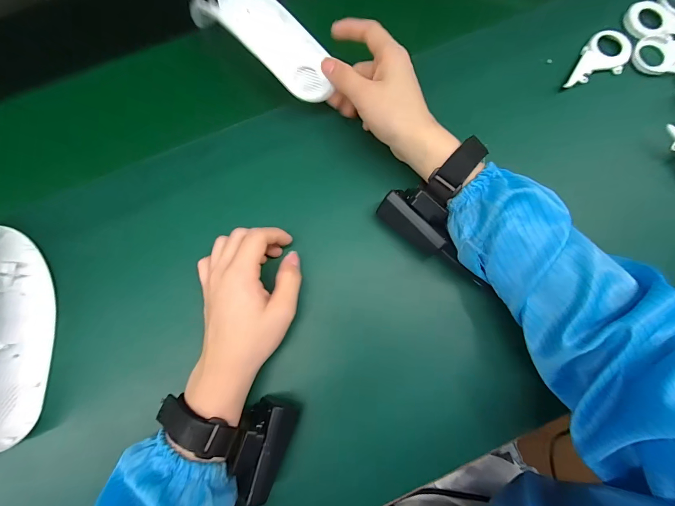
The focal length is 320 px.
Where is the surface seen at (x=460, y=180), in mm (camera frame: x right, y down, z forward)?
(103, -61, 267)

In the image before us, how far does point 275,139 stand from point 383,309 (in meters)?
0.211

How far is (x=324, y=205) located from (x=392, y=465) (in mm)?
259

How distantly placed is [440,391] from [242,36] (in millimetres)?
398

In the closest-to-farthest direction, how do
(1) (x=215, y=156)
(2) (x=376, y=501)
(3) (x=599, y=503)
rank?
(3) (x=599, y=503) < (2) (x=376, y=501) < (1) (x=215, y=156)

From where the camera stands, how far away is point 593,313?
229mm

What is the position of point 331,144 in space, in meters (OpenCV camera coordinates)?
(-0.006, -0.113, 0.333)

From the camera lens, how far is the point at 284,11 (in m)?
0.317

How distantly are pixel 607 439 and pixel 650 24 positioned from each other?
1.454 feet

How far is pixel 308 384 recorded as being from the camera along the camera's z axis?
0.326 meters

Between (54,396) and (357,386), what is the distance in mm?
285

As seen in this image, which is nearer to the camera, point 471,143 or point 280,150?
point 471,143

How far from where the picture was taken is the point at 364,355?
1.092 ft

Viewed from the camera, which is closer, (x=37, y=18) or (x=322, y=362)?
(x=322, y=362)

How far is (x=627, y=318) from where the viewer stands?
0.693 feet

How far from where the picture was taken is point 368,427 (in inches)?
12.26

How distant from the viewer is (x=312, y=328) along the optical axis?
1.113ft

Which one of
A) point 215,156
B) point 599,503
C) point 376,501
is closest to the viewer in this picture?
point 599,503

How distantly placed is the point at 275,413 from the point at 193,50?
415 millimetres

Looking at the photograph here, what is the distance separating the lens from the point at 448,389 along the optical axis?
0.983ft

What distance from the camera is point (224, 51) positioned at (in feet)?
1.294

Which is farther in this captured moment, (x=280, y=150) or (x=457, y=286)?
(x=280, y=150)

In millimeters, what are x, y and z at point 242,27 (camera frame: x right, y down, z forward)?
(-96, -228, 323)
